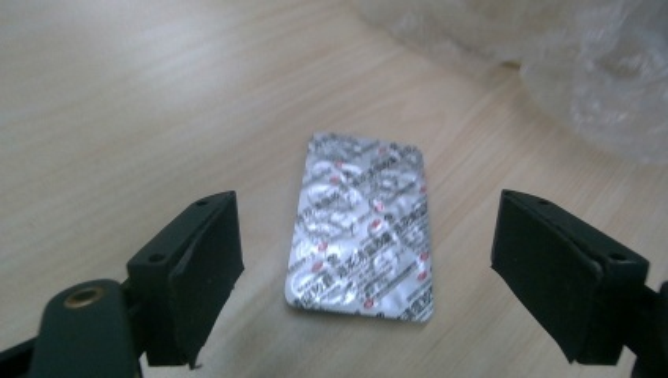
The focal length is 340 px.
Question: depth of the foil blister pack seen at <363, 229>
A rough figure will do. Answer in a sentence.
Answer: The foil blister pack seen at <363, 229> lies at roughly 15 centimetres from the camera.

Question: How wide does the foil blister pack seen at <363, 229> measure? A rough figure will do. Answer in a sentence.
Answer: The estimated width of the foil blister pack seen at <363, 229> is 6 centimetres.

